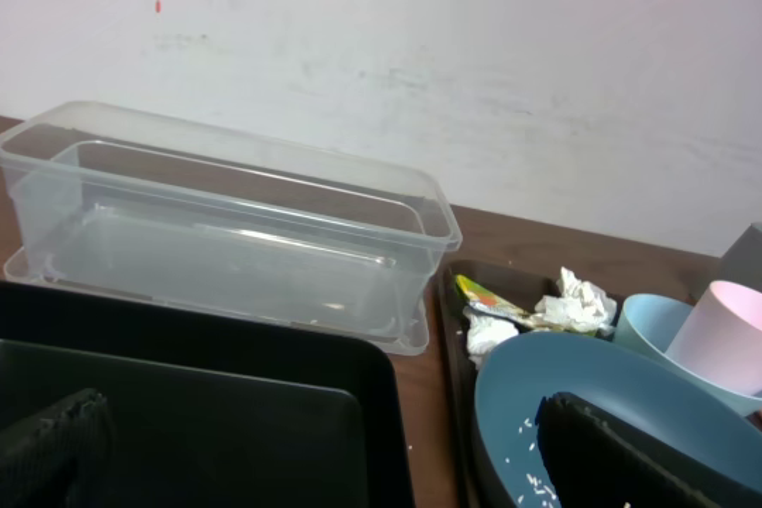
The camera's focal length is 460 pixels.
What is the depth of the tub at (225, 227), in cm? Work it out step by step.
Physical span ≈ 29.3 cm
Edges: (6, 182), (437, 265)
Span in pixels = sqrt((437 - 6)^2 + (265 - 182)^2) = 439 px
Distance from the camera = focal length * physical span / span in pixels = 460 * 29.3 / 439 = 30.7 cm
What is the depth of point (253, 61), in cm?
54.6
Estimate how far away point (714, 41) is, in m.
0.53
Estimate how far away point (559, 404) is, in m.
0.09
